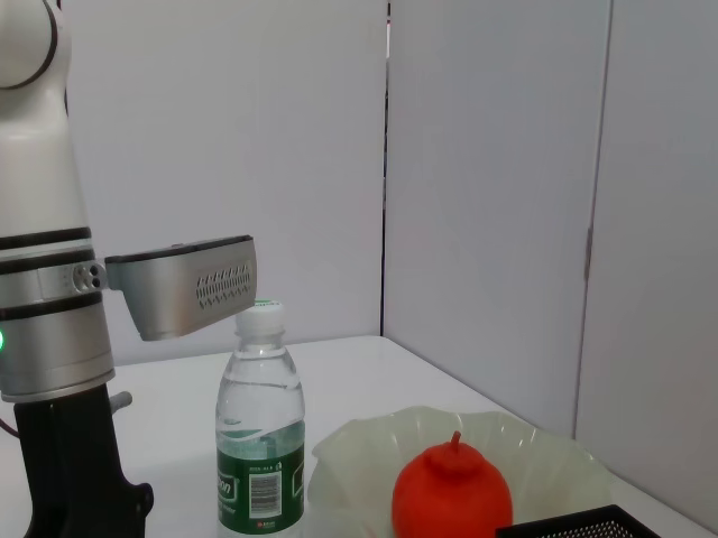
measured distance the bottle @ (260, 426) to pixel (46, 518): 14 centimetres
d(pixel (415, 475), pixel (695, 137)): 32 centimetres
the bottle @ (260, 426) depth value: 44 centimetres
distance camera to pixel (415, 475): 48 centimetres
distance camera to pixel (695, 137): 50 centimetres
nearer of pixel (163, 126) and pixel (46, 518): Pixel (46, 518)
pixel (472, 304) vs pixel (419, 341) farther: Pixel (419, 341)
